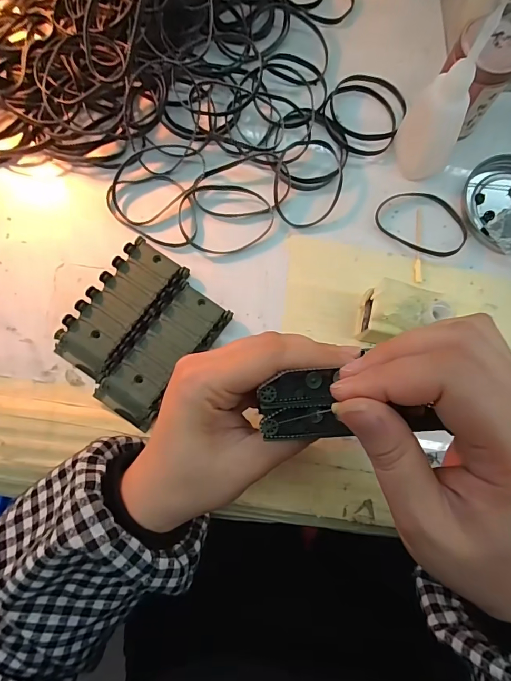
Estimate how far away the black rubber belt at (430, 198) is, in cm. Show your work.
Opposite edges: (379, 204), (464, 246)
Physical size ≈ 7.2 cm
Size in pixels = sqrt((464 - 379)^2 + (246 - 204)^2) = 95 px
Focal length ≈ 400 px
Depth = focal length * physical size / size in pixels = 400 * 7.2 / 95 = 30.3 cm
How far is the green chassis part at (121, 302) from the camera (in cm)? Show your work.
Opposite edges: (162, 254), (70, 364)
Physical size ≈ 9.8 cm
Size in pixels = sqrt((162 - 70)^2 + (364 - 254)^2) = 143 px
Depth = focal length * physical size / size in pixels = 400 * 9.8 / 143 = 27.4 cm
